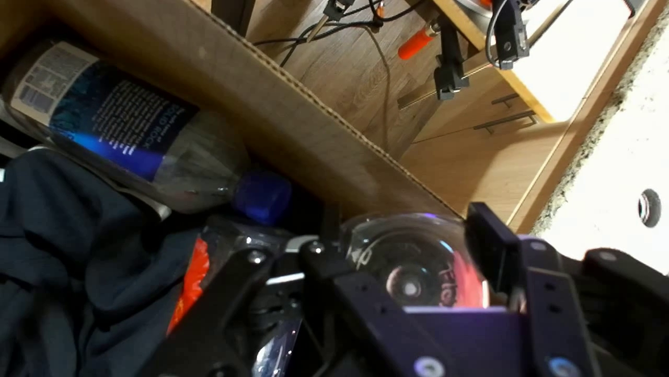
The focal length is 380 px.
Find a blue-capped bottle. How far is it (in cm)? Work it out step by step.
Location: (163, 145)
Endpoints: (11, 69), (285, 207)
Size in pixels = sqrt((285 - 11)^2 + (207 - 69)^2) = 307 px
Physical size ≈ 18.1 cm
Depth = focal length * physical size / size in pixels = 380 * 18.1 / 307 = 22.4 cm
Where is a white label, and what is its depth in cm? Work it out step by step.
Location: (64, 62)
Endpoints: (25, 114), (77, 48)
Size in pixels = sqrt((77 - 25)^2 + (114 - 48)^2) = 84 px
Physical size ≈ 4.9 cm
Depth = focal length * physical size / size in pixels = 380 * 4.9 / 84 = 22.2 cm
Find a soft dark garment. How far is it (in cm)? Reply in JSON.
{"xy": [94, 261], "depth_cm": 22.1}
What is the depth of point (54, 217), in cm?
22.2
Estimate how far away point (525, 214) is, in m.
0.618
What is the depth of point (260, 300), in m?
0.107
